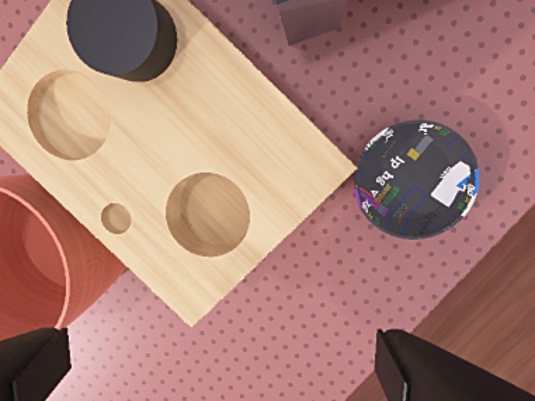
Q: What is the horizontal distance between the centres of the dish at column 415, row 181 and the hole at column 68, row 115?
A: 17.8 cm
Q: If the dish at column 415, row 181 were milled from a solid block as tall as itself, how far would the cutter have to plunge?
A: 1.1 cm
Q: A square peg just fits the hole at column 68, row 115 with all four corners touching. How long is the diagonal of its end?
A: 4.1 cm
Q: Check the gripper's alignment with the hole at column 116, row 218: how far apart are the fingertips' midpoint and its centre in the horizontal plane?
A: 7.4 cm
